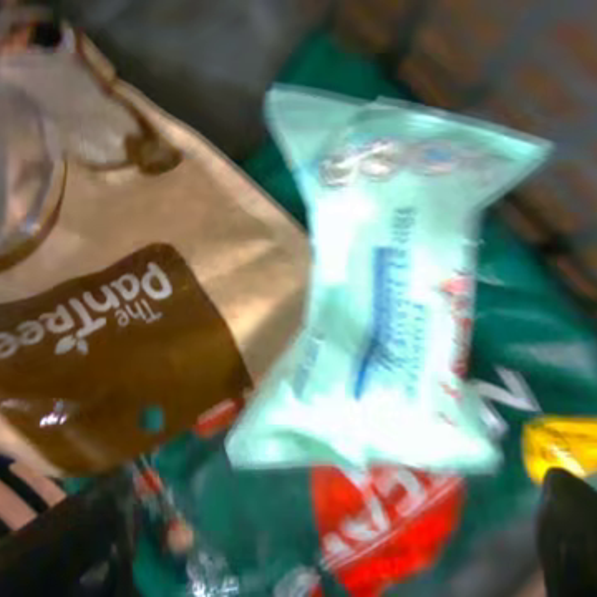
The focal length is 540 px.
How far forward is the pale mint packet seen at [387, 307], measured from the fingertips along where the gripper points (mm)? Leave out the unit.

73

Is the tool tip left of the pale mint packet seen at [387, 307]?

yes

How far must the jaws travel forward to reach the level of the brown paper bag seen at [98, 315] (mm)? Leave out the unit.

84

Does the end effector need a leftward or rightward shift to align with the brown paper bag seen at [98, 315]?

left

